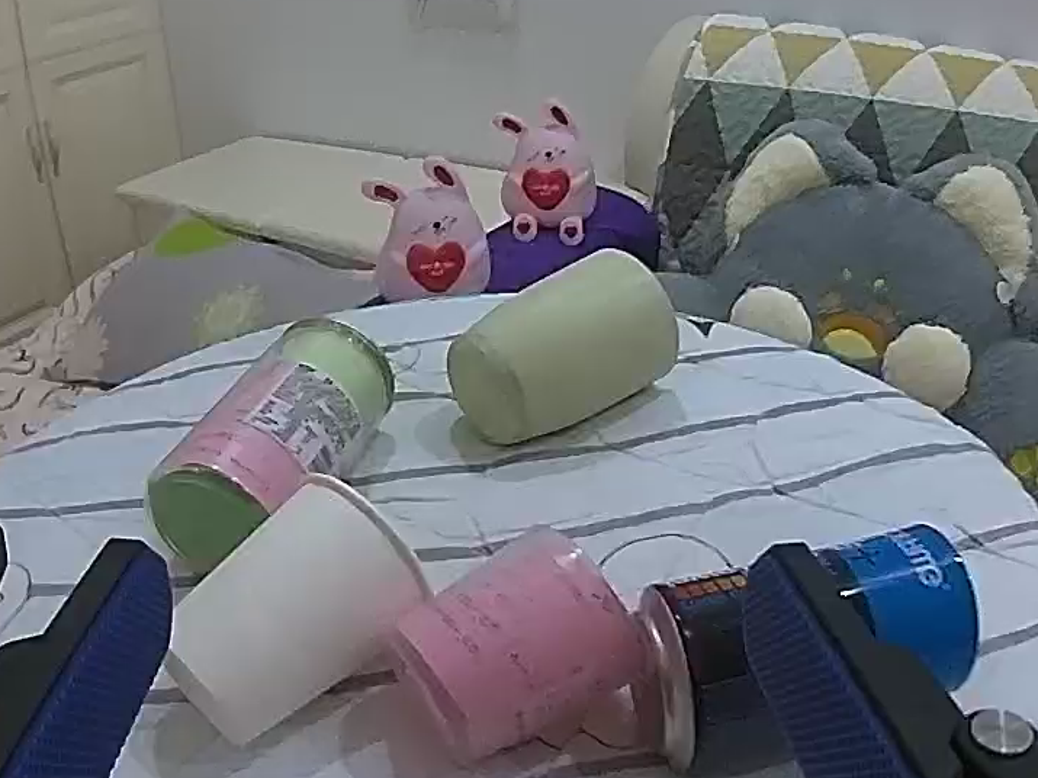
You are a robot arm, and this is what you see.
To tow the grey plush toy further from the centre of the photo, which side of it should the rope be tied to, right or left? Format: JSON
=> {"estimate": "right"}
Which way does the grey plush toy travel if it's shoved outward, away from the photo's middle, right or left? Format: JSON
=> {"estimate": "right"}
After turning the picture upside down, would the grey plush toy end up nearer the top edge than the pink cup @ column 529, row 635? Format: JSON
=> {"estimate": "no"}
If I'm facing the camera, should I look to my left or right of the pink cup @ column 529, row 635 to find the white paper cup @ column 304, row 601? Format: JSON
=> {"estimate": "right"}
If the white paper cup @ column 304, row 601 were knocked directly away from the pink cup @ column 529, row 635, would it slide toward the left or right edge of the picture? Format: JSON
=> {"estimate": "left"}
